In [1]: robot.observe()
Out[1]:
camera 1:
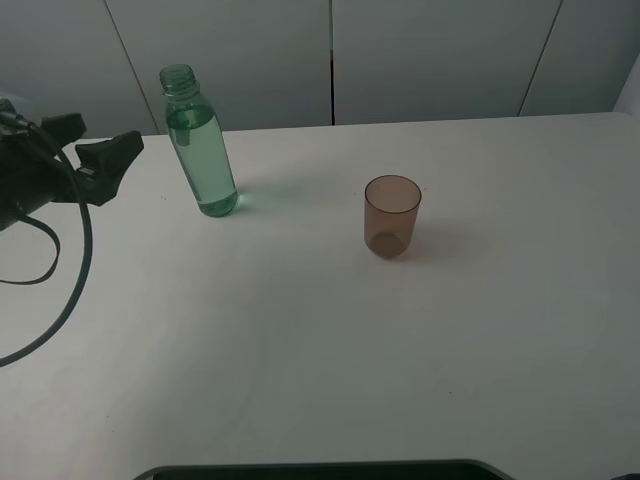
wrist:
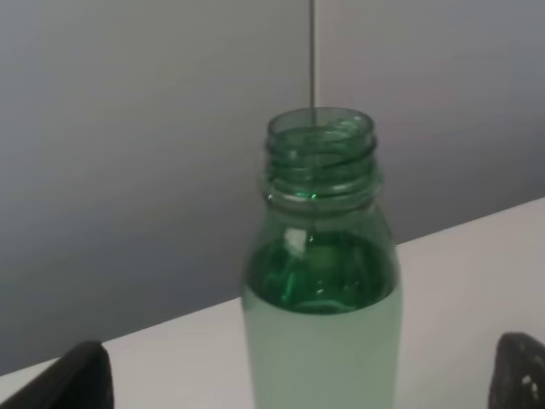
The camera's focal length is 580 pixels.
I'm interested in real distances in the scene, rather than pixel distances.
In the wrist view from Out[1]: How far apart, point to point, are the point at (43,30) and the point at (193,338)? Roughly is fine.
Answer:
around 0.23 m
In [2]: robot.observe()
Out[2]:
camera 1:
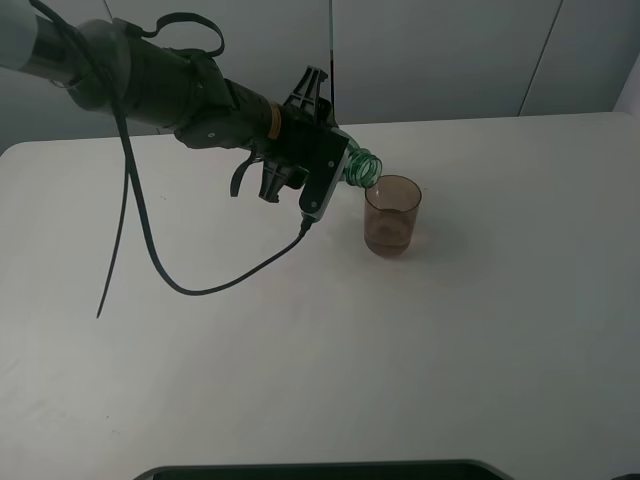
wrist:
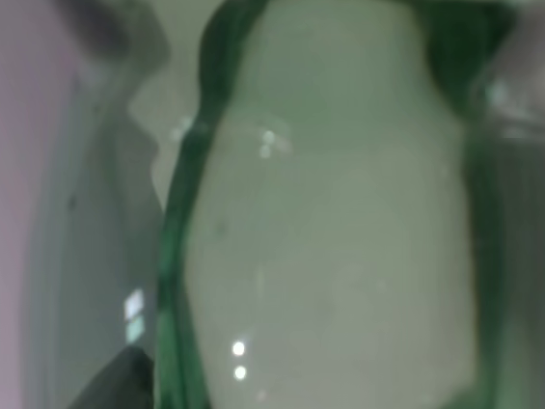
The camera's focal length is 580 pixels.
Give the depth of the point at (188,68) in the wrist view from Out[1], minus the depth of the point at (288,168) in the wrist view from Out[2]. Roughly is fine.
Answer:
0.21 m
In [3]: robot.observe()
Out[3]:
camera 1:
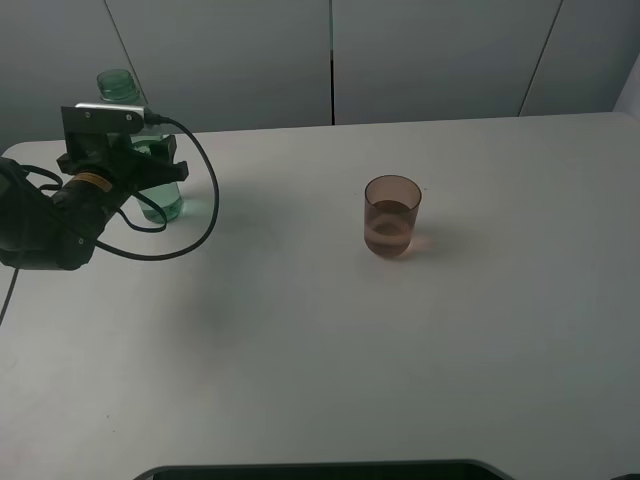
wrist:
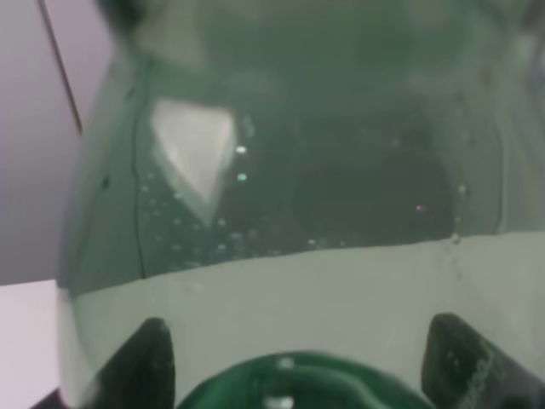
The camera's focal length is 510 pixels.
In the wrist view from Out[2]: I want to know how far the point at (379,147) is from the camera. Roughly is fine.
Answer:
around 0.25 m
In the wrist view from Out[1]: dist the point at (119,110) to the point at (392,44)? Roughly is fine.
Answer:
around 0.24 m
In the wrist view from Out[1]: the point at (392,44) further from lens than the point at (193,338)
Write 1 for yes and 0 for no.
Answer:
1
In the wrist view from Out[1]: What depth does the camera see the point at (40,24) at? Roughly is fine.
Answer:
around 0.40 m
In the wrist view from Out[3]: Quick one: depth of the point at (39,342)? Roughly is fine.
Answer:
around 0.25 m
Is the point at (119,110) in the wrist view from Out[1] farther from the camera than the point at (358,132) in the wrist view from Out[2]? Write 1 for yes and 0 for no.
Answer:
1
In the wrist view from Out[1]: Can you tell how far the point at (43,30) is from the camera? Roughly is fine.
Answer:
around 0.40 m
